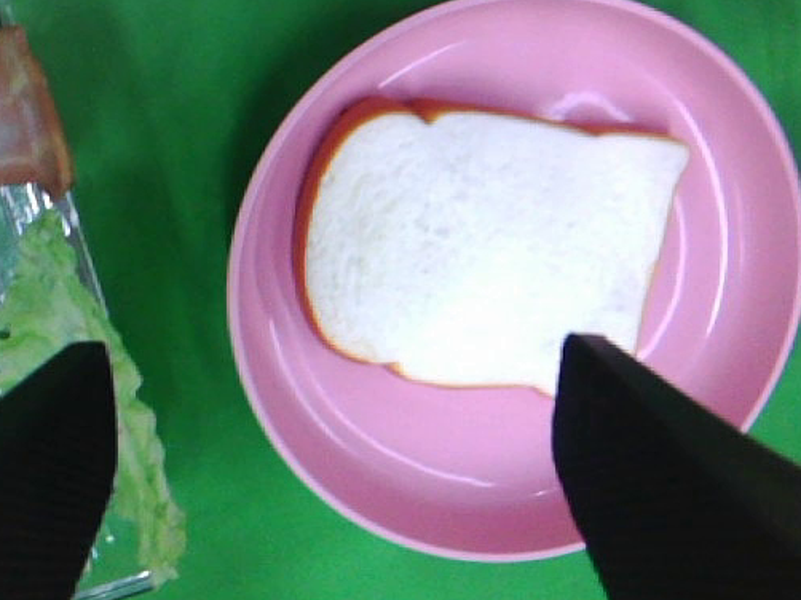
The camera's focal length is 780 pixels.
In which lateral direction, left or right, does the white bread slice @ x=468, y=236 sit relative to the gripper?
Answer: right
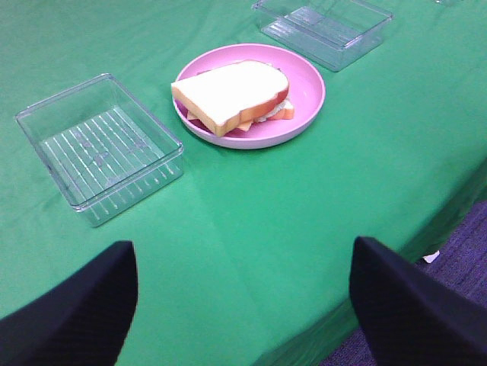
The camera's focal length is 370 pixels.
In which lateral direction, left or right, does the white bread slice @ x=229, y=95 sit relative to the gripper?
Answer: left
